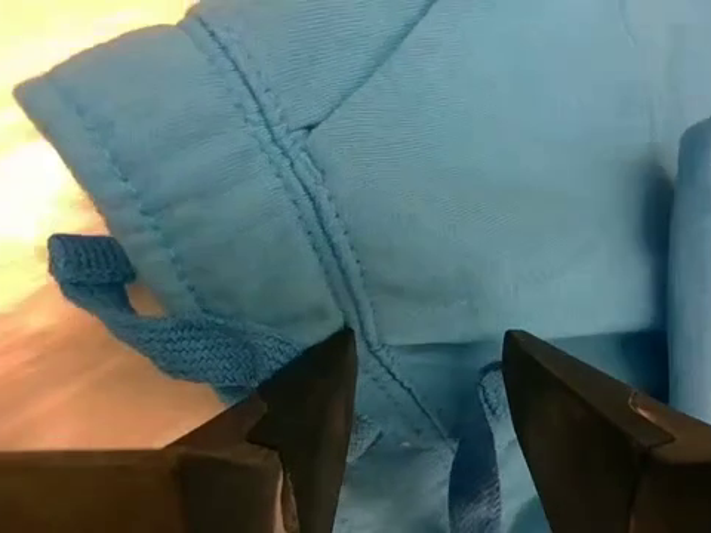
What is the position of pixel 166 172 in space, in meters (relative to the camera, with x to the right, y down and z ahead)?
(-0.036, -0.018, 0.094)

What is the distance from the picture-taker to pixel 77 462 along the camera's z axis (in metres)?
0.036

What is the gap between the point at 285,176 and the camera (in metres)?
0.102

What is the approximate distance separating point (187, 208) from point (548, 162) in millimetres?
110

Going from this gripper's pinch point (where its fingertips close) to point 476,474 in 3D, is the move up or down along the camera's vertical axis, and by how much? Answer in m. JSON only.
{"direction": "down", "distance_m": 0.034}

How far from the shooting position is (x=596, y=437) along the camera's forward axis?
2.55 inches

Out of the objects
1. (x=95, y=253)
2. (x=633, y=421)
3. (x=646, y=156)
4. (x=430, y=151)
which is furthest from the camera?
(x=646, y=156)

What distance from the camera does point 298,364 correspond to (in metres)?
0.087

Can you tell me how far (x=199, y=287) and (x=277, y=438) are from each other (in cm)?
4.5

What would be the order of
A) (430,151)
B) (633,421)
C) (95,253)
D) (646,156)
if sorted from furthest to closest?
(646,156)
(430,151)
(95,253)
(633,421)

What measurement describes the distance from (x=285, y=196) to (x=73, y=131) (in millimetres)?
39

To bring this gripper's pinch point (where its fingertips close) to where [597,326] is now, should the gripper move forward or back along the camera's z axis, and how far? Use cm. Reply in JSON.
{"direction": "forward", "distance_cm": 4.1}

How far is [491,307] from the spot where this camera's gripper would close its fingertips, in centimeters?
3.1

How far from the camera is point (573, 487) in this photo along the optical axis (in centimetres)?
7.2

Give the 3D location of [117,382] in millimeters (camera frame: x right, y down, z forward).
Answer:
(-47, 23, 96)

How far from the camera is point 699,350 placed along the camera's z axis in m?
0.155

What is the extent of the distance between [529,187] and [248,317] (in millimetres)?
93

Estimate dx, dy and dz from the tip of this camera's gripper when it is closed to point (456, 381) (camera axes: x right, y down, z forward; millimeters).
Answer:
(10, 9, 13)

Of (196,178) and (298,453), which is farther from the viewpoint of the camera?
(196,178)

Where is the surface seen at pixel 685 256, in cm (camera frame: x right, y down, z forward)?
(11.3, -0.3, 15.7)

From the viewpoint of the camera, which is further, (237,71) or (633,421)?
(237,71)

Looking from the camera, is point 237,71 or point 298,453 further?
point 237,71

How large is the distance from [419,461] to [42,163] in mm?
103

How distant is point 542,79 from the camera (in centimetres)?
15.0

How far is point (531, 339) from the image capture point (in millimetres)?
97

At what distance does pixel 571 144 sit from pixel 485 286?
64 millimetres

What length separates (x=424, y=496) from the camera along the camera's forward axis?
119 mm
